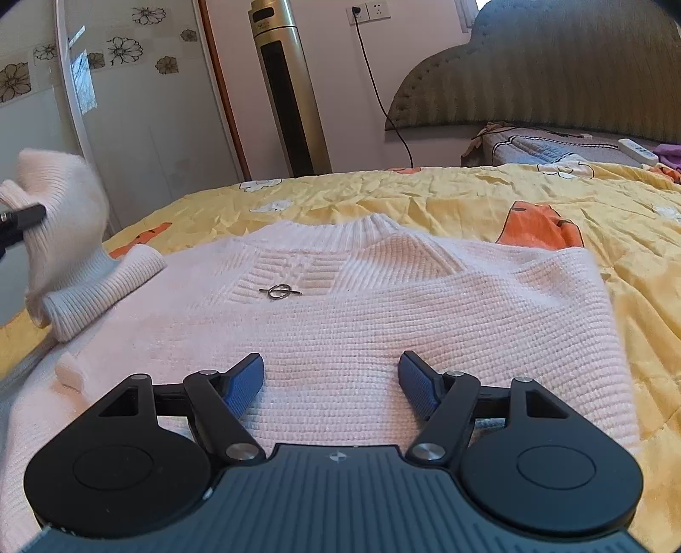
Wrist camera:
the mirrored door located at (127,106) camera depth = 80.6 centimetres
distant one of the point at (578,261), the point at (230,31) = The point at (230,31)
farther item, the padded headboard located at (553,81) vs the point at (345,121) = The point at (345,121)
the point at (245,332) depth estimate = 21.3 centimetres
real distance the padded headboard located at (553,81) to the pale pink knitted sweater located at (362,323) = 125.5 centimetres
measured distance the gold tower fan located at (289,98) to the mirrored door located at (127,106) = 61.7 centimetres
the pale pink knitted sweater located at (362,323)-the gold tower fan located at (289,98) closer to camera = The pale pink knitted sweater
lens-to-point at (308,115) distance = 81.5 centimetres
